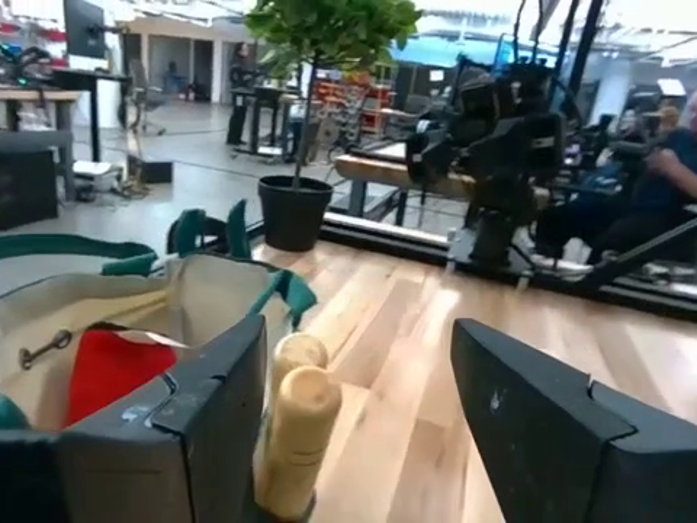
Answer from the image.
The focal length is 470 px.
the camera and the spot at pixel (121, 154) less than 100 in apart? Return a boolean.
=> false
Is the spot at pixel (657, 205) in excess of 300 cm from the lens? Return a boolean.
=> false
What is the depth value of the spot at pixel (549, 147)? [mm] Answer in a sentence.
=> Along the camera's viewing axis, the spot at pixel (549, 147) is 533 mm out.
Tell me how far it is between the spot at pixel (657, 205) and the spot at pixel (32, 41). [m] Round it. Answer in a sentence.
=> The direct distance between the spot at pixel (657, 205) and the spot at pixel (32, 41) works out to 4.27 m.
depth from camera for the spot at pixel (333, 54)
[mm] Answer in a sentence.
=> In this image, the depth of the spot at pixel (333, 54) is roughly 610 mm.
